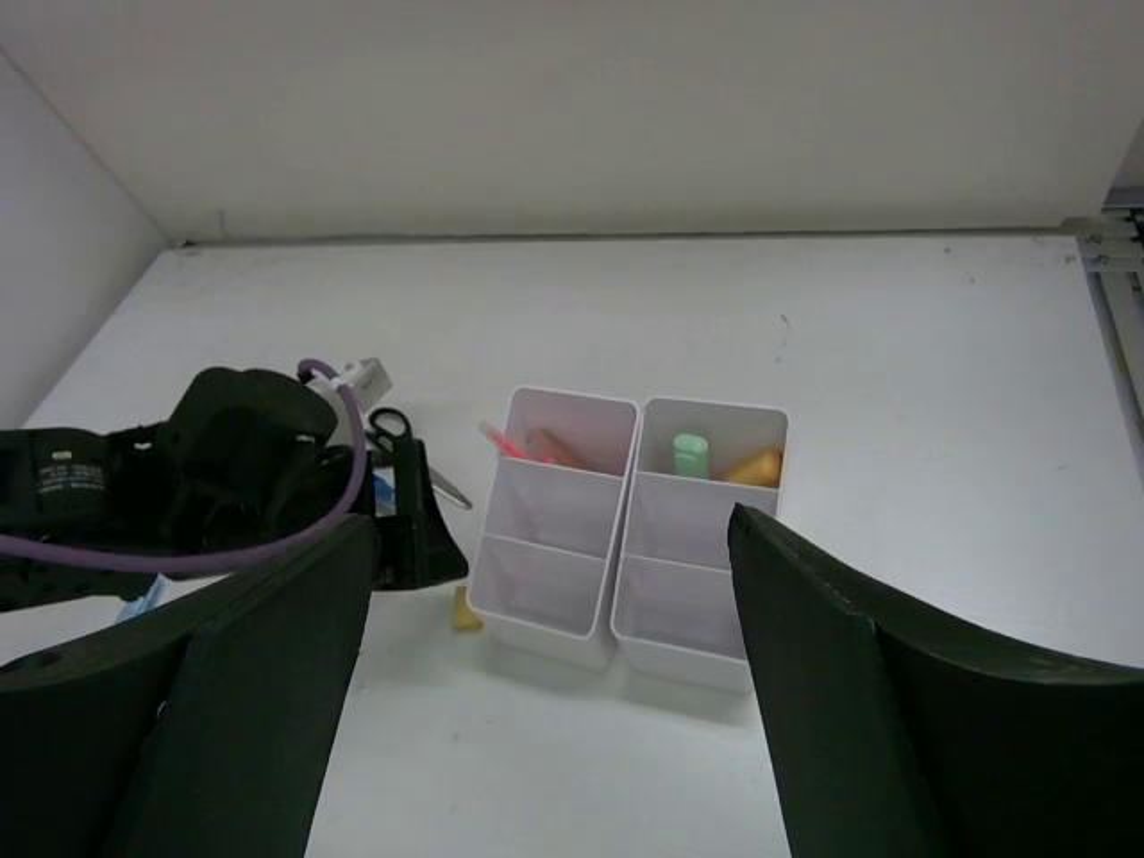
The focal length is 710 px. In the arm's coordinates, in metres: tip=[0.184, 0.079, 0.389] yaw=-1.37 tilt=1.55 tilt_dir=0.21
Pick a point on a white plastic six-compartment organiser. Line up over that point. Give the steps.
White plastic six-compartment organiser: pixel (542, 590)
Where the gripper would land: (690, 833)
Gap right in the image ~ -0.091 m
Gap up in the image ~ 0.159 m
Image right, in the arm's axes = (cos(yaw), sin(yaw)) = (cos(-1.37), sin(-1.37)) = (0.199, -0.980)
Image up, in the arm's axes = (-sin(yaw), cos(yaw)) = (0.980, 0.199)
Move = gap right * image right + gap up * image up = -0.091 * (0.199, -0.980) + 0.159 * (0.980, 0.199) = (0.138, 0.121) m
New position = tip + move = (0.184, 0.079) + (0.138, 0.121) = (0.322, 0.200) m
Length of the move = sqrt(0.138**2 + 0.121**2) = 0.184 m
Already lined up (within 0.02 m)? 0.184 >= 0.02, so no
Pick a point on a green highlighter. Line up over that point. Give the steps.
Green highlighter: pixel (689, 447)
Where the gripper would land: (690, 833)
Gap right in the image ~ 0.030 m
Gap up in the image ~ 0.203 m
Image right, in the arm's axes = (cos(yaw), sin(yaw)) = (cos(-1.37), sin(-1.37)) = (0.199, -0.980)
Image up, in the arm's axes = (-sin(yaw), cos(yaw)) = (0.980, 0.199)
Move = gap right * image right + gap up * image up = 0.030 * (0.199, -0.980) + 0.203 * (0.980, 0.199) = (0.205, 0.011) m
New position = tip + move = (0.184, 0.079) + (0.205, 0.011) = (0.389, 0.090) m
Length of the move = sqrt(0.205**2 + 0.011**2) = 0.205 m
Already lined up (within 0.02 m)? 0.205 >= 0.02, so no
